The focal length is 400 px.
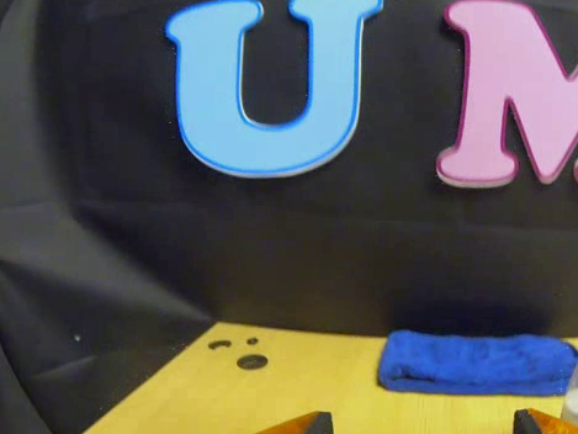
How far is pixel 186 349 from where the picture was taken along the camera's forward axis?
2.398 ft

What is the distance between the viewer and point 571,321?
0.554 m

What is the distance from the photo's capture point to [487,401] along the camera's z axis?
463mm

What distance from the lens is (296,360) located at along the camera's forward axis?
0.664 metres

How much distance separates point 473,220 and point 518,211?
2.76 inches

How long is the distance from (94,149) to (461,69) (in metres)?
0.650

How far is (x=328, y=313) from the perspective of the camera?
70.7 centimetres

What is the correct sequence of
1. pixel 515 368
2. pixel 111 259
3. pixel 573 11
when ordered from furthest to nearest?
pixel 111 259 > pixel 515 368 > pixel 573 11

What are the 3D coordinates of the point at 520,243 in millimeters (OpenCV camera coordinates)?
(351, 45, 536)

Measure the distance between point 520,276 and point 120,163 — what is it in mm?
732

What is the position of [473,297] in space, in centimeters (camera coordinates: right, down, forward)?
(30.1, 15.4, 59.8)

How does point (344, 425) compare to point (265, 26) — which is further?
point (265, 26)

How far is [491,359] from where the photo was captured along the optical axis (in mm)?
557

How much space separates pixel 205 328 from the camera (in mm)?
823

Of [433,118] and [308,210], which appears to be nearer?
[433,118]

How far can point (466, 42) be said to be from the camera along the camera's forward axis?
46.1 cm

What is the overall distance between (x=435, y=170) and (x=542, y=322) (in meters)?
0.371

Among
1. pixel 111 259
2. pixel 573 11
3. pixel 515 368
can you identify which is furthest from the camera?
pixel 111 259

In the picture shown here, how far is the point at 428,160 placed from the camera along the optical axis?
54.0cm

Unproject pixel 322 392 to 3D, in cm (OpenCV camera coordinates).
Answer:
(3.4, 30.0, 55.7)

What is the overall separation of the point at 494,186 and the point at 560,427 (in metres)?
0.493

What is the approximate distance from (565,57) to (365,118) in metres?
0.307
